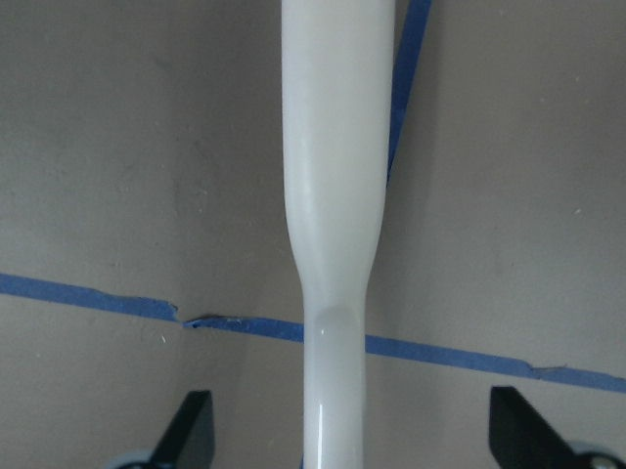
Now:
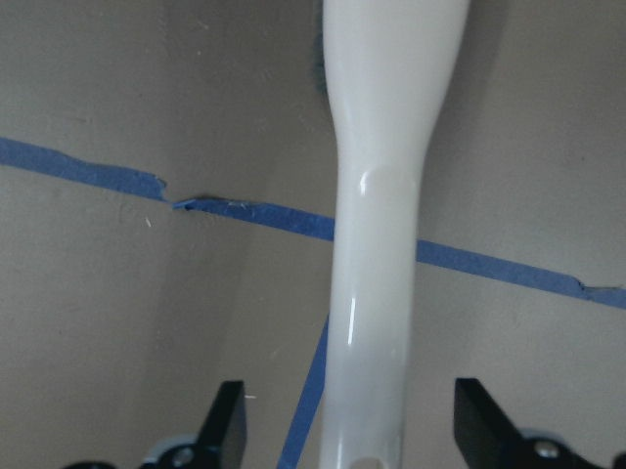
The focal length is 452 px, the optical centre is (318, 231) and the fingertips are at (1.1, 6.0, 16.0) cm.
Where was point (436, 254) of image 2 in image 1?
[401, 349]
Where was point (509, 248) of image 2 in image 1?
[462, 340]
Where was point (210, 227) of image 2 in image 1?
[213, 339]
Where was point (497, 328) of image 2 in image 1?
[461, 408]
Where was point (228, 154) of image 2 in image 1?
[225, 282]
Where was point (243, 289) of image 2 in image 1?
[242, 388]
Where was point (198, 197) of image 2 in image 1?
[202, 317]
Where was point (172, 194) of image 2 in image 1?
[182, 316]
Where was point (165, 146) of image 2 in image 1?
[176, 279]
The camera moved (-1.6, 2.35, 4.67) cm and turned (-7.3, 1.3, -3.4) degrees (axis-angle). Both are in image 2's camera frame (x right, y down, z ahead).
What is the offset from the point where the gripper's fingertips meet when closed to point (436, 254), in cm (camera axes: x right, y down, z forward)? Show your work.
Same point in image 1: (401, 349)
Lens distortion: small
Corrected for the turn = (401, 349) rotated by (7.3, -1.3, 3.4) degrees = (383, 293)
Parallax in x = 383 - 436 = -53 px
Pixels from centre = 383 - 318 = 65 px
Depth = (focal length * move right - pixels from centre * move ahead) / parallax = (452 * (-1.6) - 65 * 4.67) / (-53) = (-723.2 - 303.55) / (-53) = -1026.75 / (-53) = 19.4 cm
Right of the camera = (x - centre x) * depth / focal length = (436 - 318) * 19.4 / 452 = 5.1 cm
Down from the camera = (y - centre y) * depth / focal length = (254 - 231) * 19.4 / 452 = 1.0 cm
Offset = (right, down, depth) - fingertips = (5.1, 1.0, 19.4) - (1.1, 6.0, 16.0) = (4.0, -5.0, 3.4) cm
If I closed now, would that point be between the fingertips? no
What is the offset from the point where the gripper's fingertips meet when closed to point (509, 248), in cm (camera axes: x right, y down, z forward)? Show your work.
Same point in image 1: (462, 340)
Lens distortion: small
Corrected for the turn = (462, 340) rotated by (7.3, -1.3, 3.4) degrees = (443, 288)
Parallax in x = 443 - 509 = -66 px
Pixels from centre = 443 - 318 = 125 px
Depth = (focal length * move right - pixels from centre * move ahead) / parallax = (452 * (-1.6) - 125 * 4.67) / (-66) = (-723.2 - 583.75) / (-66) = -1306.95 / (-66) = 19.8 cm
Right of the camera = (x - centre x) * depth / focal length = (509 - 318) * 19.8 / 452 = 8.4 cm
Down from the camera = (y - centre y) * depth / focal length = (248 - 231) * 19.8 / 452 = 0.7 cm
Offset = (right, down, depth) - fingertips = (8.4, 0.7, 19.8) - (1.1, 6.0, 16.0) = (7.3, -5.3, 3.8) cm
If I closed now, would that point be between the fingertips? no
